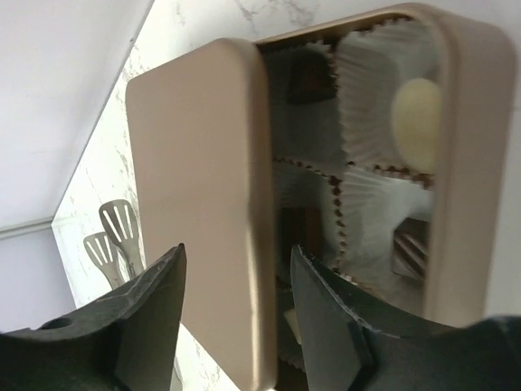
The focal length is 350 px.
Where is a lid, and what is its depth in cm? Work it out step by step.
Position in the image: (198, 187)
Opposite edges: (193, 51), (213, 359)
Size in the image = sqrt((213 - 193)^2 + (359 - 51)^2) = 309 px
Real size: about 17.6 cm
Depth = focal length * real size / size in the image = 350 * 17.6 / 309 = 19.9 cm
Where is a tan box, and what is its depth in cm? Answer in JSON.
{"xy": [474, 169], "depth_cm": 12.1}
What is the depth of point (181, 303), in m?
0.133
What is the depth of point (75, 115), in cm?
50.5
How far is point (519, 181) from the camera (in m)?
0.140
